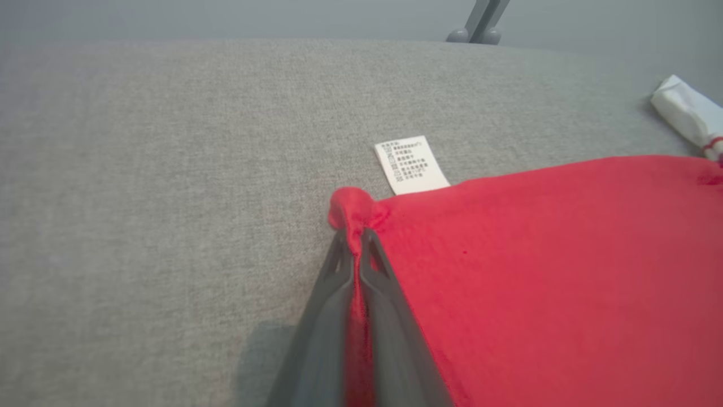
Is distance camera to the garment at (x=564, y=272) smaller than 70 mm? Nope
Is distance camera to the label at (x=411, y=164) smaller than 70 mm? Nope
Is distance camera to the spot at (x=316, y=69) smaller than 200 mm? Yep
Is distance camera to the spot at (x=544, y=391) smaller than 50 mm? Nope
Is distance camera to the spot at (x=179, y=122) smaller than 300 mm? Yep
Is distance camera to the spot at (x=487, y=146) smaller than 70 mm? Nope
